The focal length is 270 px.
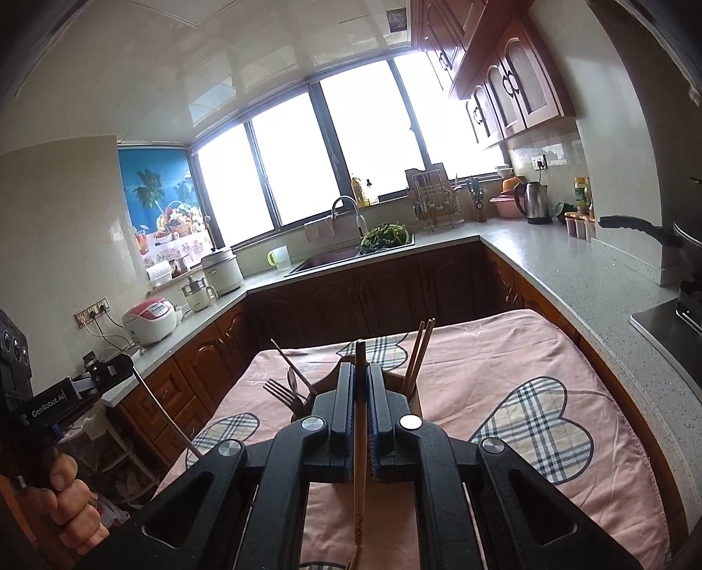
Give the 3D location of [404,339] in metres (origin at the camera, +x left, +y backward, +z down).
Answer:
(-0.119, -0.659, 0.096)

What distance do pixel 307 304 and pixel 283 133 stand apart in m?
1.524

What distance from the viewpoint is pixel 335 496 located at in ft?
1.016

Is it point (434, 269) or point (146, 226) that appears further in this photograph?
point (146, 226)

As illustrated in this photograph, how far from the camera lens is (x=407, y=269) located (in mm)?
1395

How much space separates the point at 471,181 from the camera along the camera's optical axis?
1.475 meters

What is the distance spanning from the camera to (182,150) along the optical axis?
1.903 m

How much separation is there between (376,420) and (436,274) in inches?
53.76

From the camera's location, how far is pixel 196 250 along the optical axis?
2.086 metres

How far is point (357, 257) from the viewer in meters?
1.496

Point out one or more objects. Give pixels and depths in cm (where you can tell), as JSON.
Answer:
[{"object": "pink cloth", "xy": [482, 359], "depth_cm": 49.6}, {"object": "single wooden chopstick", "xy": [360, 473]}, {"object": "spoon", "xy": [292, 380]}]

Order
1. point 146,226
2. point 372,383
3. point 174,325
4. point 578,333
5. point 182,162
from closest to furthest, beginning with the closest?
point 372,383, point 578,333, point 174,325, point 146,226, point 182,162

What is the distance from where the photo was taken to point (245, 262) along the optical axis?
2.231 meters

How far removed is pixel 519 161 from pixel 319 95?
1.633m

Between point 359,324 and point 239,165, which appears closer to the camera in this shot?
point 359,324

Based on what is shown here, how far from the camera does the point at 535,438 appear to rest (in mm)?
283

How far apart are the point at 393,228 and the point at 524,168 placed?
105.7cm

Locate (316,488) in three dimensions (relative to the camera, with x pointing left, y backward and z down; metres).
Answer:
(0.059, -0.328, 0.279)
